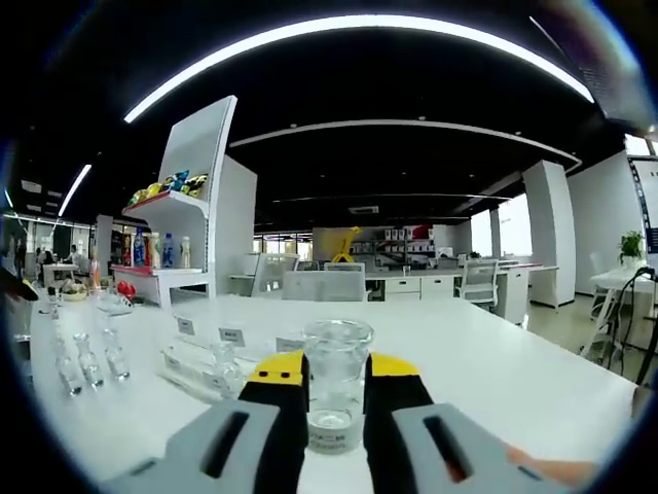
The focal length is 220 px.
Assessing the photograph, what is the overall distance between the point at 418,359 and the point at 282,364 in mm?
421

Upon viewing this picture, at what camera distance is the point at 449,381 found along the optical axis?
0.970 feet

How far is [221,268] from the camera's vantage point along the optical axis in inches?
109.08

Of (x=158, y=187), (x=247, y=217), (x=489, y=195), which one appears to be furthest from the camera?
(x=489, y=195)

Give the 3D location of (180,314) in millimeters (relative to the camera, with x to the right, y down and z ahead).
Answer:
(-630, 266, 672)

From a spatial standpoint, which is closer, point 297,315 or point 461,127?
point 297,315

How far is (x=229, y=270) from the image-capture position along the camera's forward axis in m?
2.945

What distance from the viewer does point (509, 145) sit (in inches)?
98.47

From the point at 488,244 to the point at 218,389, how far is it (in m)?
5.829

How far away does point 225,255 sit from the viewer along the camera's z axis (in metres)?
2.894

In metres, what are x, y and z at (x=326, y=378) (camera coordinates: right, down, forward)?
(-0.006, 0.063, 0.092)

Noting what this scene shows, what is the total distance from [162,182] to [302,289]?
4.413 ft

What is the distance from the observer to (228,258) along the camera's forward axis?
295.2cm

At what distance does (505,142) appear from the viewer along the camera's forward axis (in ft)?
8.091

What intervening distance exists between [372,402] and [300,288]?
3.820 ft

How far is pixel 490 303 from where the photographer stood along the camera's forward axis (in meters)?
2.031
